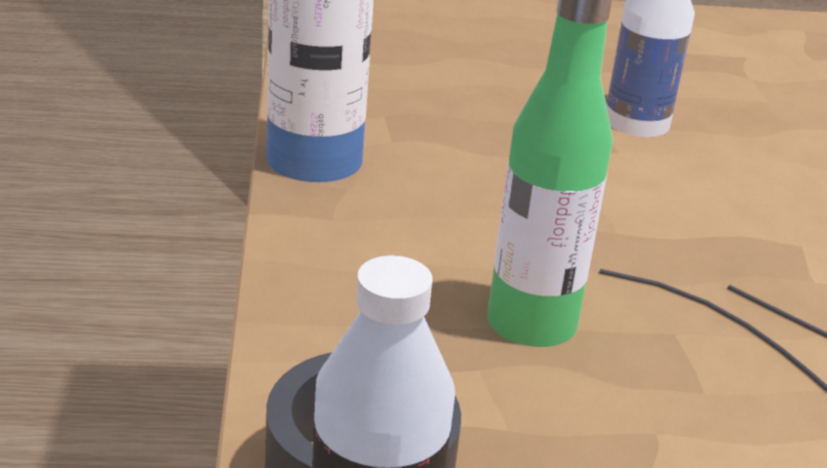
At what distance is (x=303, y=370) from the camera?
0.653 m

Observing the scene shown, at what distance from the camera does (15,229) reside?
85.04 inches

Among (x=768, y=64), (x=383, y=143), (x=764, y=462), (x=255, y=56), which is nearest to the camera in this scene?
(x=764, y=462)

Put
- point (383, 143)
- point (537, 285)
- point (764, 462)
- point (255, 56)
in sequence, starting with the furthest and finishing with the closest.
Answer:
point (255, 56) → point (383, 143) → point (537, 285) → point (764, 462)

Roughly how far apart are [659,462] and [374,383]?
0.851ft

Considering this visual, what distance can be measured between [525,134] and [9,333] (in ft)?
4.633

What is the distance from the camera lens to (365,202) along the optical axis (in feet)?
2.959

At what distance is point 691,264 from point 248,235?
0.318 m

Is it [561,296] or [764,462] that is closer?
[764,462]

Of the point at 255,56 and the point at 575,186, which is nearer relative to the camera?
the point at 575,186

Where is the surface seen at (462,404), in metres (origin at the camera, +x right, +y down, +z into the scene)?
(0.029, 0.101, 0.713)

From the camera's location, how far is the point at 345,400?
49.4 cm

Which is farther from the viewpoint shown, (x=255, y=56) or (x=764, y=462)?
(x=255, y=56)

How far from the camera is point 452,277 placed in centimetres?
82.6

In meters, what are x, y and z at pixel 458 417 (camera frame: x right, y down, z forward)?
(0.024, 0.096, 0.630)

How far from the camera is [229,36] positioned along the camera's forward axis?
2959 millimetres

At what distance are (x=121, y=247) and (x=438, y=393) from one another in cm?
172.3

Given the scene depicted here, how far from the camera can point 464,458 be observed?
0.674m

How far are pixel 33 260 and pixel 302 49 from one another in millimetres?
1361

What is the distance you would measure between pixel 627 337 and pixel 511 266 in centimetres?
9.9

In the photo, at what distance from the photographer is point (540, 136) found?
69.6 cm

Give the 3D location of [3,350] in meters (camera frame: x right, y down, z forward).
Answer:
(-0.638, 0.181, 1.871)

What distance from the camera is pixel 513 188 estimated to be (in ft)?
2.374
